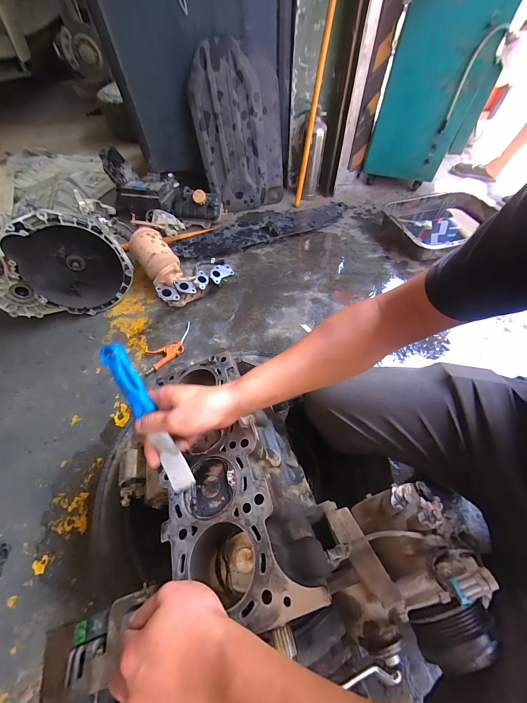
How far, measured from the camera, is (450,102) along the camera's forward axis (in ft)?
3.838

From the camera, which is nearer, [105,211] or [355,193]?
[105,211]

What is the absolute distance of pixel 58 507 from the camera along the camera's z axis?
25.59 inches

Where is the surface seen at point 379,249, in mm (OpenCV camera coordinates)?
(548, -481, 1195)

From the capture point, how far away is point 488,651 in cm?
30.0

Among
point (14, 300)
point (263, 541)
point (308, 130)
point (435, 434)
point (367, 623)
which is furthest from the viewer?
point (308, 130)

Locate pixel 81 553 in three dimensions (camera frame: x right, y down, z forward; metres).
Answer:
(-0.426, 0.472, 0.593)

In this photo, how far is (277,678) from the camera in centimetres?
17.9

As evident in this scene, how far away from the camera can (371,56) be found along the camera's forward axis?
1.182 metres

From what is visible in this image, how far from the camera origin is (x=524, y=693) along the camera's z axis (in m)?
0.267

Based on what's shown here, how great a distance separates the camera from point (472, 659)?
0.982 ft

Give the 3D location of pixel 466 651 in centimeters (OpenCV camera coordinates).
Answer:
(24.4, 36.1, 30.4)

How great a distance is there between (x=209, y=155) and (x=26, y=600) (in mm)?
1673

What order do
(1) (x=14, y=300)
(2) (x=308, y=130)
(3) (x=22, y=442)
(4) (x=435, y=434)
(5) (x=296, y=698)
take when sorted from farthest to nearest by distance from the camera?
(2) (x=308, y=130), (1) (x=14, y=300), (3) (x=22, y=442), (4) (x=435, y=434), (5) (x=296, y=698)

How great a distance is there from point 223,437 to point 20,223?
92.8 centimetres

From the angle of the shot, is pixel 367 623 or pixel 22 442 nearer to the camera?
pixel 367 623

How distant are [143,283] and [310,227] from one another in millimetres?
852

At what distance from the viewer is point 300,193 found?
4.652 ft

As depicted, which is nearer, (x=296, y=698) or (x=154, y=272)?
(x=296, y=698)

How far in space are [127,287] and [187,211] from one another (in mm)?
557

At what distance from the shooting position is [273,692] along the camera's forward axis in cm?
17.2

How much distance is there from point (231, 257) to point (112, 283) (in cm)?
52.6

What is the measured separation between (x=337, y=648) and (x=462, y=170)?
2244 mm
